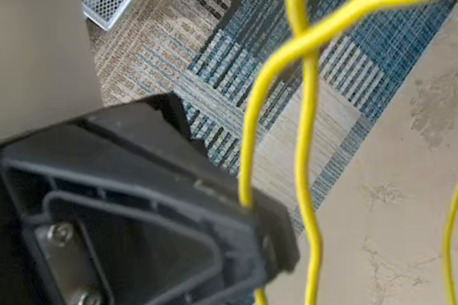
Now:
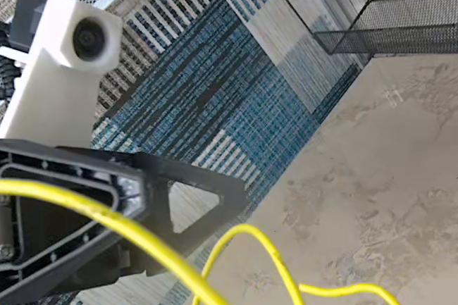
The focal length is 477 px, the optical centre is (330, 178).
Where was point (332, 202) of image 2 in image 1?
out of view
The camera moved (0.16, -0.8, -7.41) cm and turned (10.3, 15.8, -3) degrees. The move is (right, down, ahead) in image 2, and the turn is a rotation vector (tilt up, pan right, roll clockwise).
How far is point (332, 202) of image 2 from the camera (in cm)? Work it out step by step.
Match in image 1: out of view, so can't triangulate
Estimated depth ~ 65.5 cm
